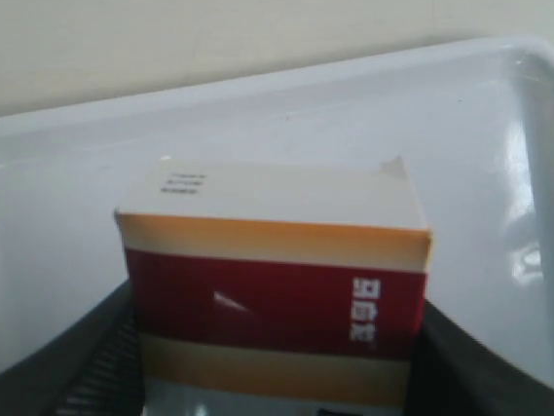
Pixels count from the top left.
Q1. Camera distance of pixel x=47, y=317? Give it in cm. Answer in JSON.
A1. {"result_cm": 18.3}

Q2. Camera distance of pixel x=429, y=372? Give it in cm. Answer in JSON.
A2. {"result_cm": 8.9}

Q3. Camera distance of pixel x=93, y=160? Give it in cm. Answer in JSON.
A3. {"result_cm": 18.0}

Q4. Camera distance of pixel x=407, y=116? Give it in cm. Answer in JSON.
A4. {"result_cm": 20.1}

Q5. Camera distance of pixel x=370, y=119? Give it in cm. Answer in JSON.
A5. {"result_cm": 19.9}

